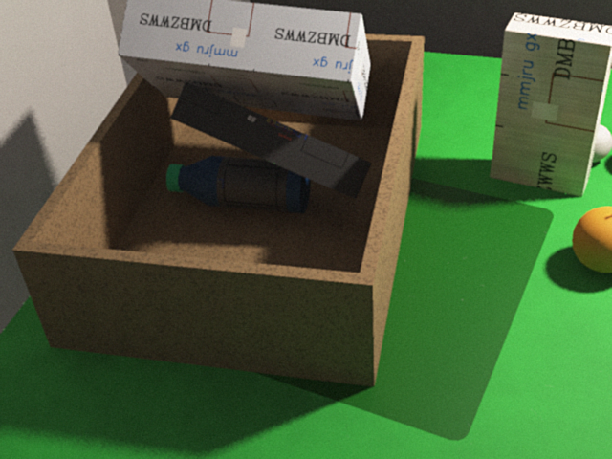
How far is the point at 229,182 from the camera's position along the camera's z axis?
0.862 metres

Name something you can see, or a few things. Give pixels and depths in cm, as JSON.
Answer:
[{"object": "bottle", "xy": [241, 184], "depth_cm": 86.0}, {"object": "box", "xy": [251, 54], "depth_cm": 75.2}]

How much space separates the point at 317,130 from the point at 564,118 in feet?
0.982

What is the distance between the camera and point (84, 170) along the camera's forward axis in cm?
77.5

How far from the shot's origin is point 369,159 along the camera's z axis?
95.3 cm

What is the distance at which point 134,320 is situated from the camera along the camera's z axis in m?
0.714

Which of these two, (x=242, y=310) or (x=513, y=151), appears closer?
(x=242, y=310)

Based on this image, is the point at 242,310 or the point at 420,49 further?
the point at 420,49

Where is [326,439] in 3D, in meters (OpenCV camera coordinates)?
(0.017, 0.169, 0.668)

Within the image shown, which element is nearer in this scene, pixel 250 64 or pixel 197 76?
pixel 250 64

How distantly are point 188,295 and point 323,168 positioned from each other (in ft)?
0.674

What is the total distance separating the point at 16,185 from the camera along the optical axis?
1112 mm

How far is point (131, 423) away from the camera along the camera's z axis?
0.693 meters

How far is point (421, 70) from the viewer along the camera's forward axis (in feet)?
3.036

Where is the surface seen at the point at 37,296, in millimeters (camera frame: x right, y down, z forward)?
(-232, 58, 720)

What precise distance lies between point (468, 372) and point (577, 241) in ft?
0.570

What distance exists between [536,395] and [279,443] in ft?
0.710

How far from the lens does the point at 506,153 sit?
0.889m
